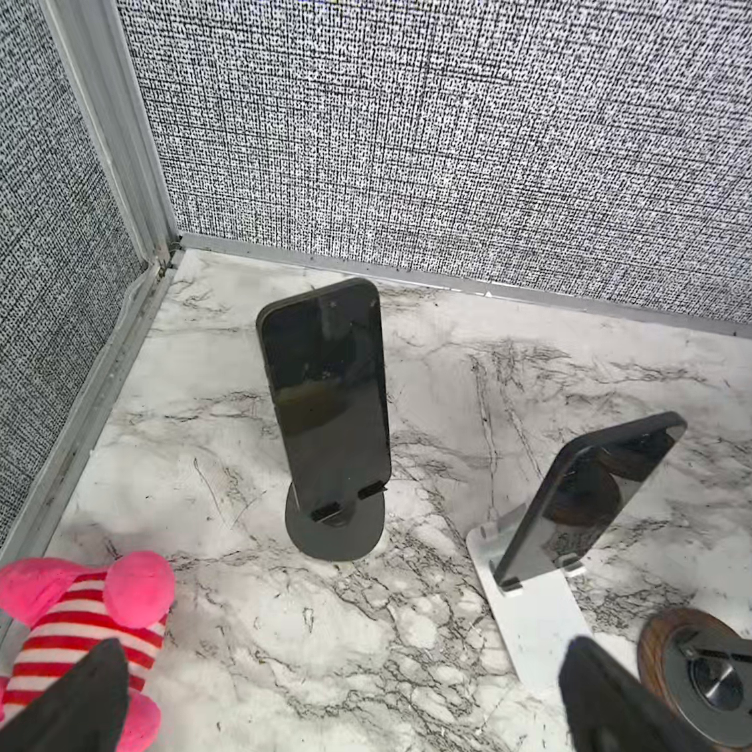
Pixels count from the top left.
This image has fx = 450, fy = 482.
Input: How far must the jaws travel forward to reach the level of the white stand?
Output: 16.8 cm
Input: In a straight line, how far is the pink striped plush from the fingertips?
Output: 23.5 cm
